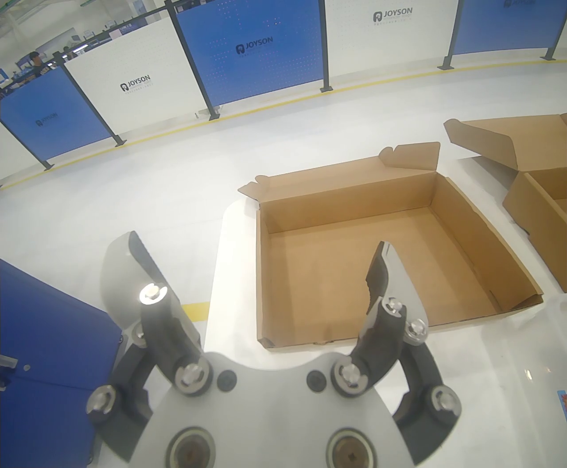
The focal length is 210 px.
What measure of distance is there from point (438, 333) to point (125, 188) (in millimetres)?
2683

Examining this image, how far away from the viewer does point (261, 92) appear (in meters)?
2.749

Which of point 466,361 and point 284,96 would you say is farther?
point 284,96

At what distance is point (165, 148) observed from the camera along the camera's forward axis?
259.4cm

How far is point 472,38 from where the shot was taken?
7.210 ft

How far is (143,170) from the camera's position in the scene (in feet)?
7.705

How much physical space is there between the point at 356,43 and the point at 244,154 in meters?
1.896

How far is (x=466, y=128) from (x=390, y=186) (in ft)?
0.853

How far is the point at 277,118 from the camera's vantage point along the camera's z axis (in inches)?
97.05

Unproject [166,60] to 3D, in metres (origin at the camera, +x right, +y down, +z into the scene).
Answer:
(-1.292, -2.064, 2.397)

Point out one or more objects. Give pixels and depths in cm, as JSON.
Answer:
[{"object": "worktop", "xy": [229, 275], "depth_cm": 37.3}]

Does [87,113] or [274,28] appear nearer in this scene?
[274,28]

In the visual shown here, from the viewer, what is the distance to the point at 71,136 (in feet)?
9.869

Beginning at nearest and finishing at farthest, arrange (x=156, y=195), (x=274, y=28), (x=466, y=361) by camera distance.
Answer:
(x=466, y=361) → (x=156, y=195) → (x=274, y=28)

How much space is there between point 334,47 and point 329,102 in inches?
24.73

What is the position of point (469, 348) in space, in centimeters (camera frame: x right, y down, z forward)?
(23.6, 13.8, 23.9)

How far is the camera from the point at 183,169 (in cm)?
217.3

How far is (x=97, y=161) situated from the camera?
9.414ft
